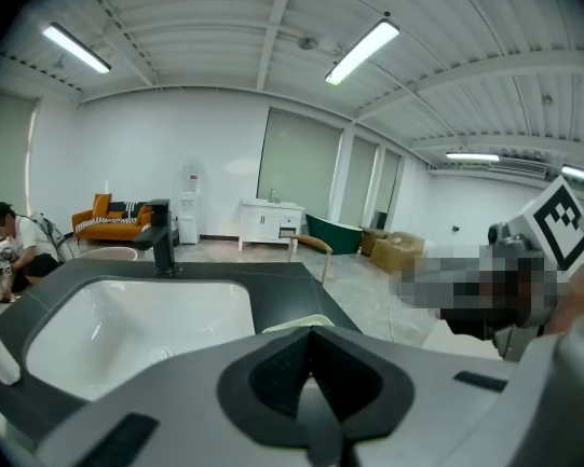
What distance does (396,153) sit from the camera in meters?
3.344

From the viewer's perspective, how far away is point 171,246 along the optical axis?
1.172 ft

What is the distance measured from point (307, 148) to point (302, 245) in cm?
183.7

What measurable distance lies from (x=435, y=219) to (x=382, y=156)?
7.615 ft

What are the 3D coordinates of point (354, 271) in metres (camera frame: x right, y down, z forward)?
(0.902, 0.542, 2.198)

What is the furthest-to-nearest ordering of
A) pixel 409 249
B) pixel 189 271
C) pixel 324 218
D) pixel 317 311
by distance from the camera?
pixel 324 218 → pixel 409 249 → pixel 189 271 → pixel 317 311

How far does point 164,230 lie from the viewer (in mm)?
314

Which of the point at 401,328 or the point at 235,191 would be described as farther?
the point at 235,191

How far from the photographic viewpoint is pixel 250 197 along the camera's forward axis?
2.761 meters

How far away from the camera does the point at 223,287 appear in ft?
1.180

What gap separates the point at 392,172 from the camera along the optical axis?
347.3cm

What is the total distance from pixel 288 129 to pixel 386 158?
237.4 centimetres

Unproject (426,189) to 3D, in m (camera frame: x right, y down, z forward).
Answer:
(3.783, -1.343, 3.698)

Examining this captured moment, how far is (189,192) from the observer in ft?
7.368

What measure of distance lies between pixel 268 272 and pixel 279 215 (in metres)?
2.089

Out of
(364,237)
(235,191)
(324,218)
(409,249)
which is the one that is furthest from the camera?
(324,218)

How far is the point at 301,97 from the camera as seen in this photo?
7.674 ft

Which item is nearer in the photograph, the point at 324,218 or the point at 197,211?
the point at 197,211

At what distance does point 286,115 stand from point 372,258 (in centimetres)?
297.7

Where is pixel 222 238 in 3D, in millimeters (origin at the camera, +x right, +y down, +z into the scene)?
(-1217, 84, 2784)

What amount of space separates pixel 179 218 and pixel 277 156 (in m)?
1.903

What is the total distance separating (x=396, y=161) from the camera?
3.422 metres

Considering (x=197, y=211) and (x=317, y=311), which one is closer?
(x=317, y=311)
